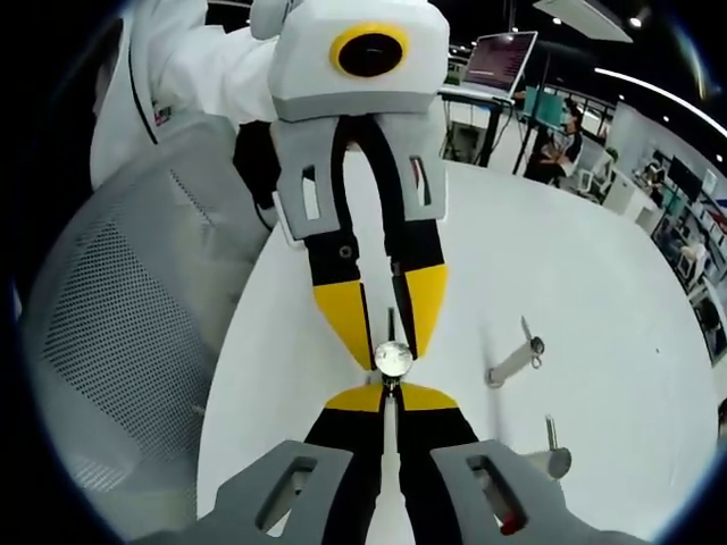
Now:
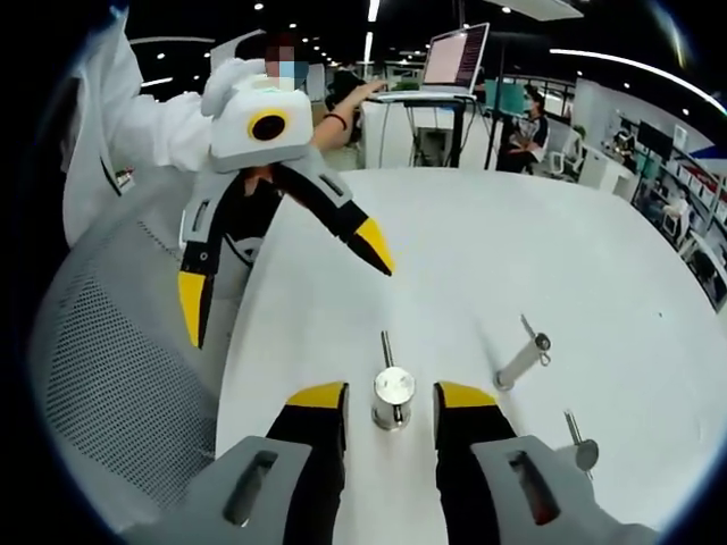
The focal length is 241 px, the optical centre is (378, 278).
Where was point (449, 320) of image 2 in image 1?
[453, 311]
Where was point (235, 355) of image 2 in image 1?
[243, 313]
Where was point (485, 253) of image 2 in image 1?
[498, 254]
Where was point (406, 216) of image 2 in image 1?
hidden
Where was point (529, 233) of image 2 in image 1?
[545, 243]
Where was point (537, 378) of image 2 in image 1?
[527, 380]
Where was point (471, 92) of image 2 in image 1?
[511, 96]
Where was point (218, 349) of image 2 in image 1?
[227, 304]
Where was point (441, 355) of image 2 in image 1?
[440, 343]
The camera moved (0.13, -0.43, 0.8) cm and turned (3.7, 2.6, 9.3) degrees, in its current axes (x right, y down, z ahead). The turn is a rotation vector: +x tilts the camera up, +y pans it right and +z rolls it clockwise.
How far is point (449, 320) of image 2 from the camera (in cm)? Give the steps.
In image 1: (453, 311)
Lens distortion: small
Corrected for the turn = (453, 311) rotated by (-3.7, -2.6, -9.3) degrees = (447, 315)
Parallax in y = 315 − 320 = -5 px, too small to triangulate
Estimated depth ≈ 20.7 cm
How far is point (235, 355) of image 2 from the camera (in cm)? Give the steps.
In image 1: (243, 313)
Lens distortion: too large to triangulate
Estimated depth ≈ 18.1 cm
